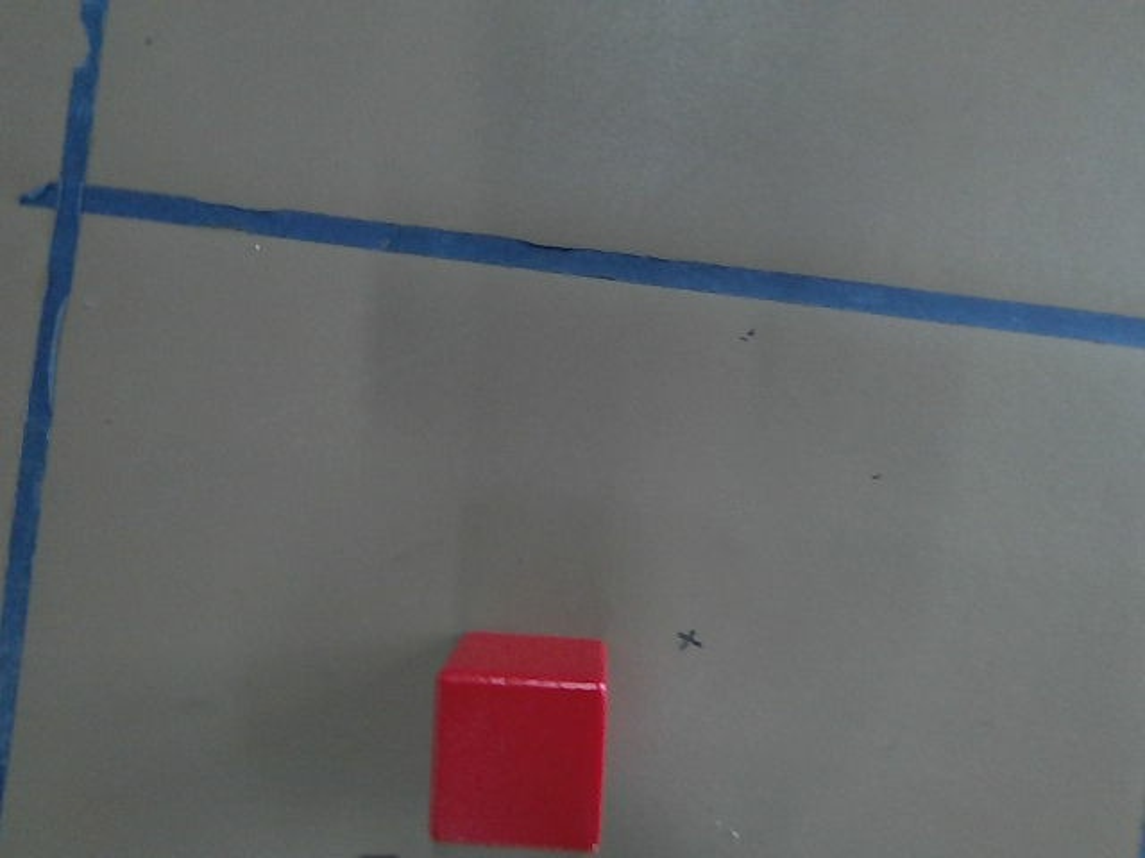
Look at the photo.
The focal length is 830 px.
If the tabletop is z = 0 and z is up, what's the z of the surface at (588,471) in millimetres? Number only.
0
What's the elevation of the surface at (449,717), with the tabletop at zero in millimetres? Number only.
49
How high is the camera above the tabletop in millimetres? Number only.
286
